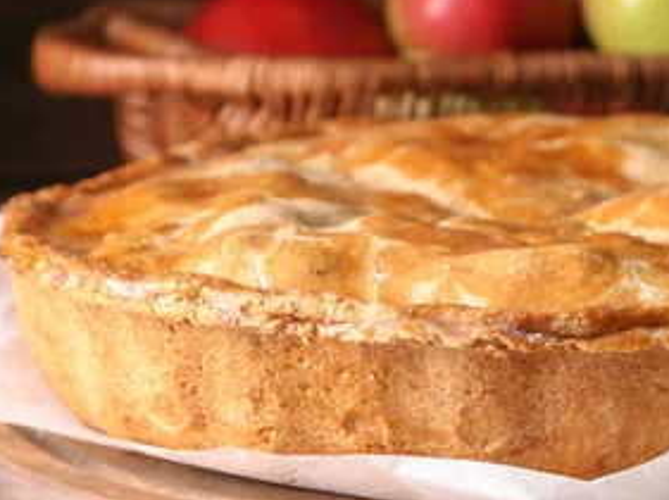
The camera sees the fluted pie crust at 532,286 at a depth of 71.9 cm.
The segment joining the fluted pie crust at 532,286 and the red apple at 289,20 has a length of 34.8 cm.
Of the wicker basket and the white parchment paper, the shallower in depth is the white parchment paper.
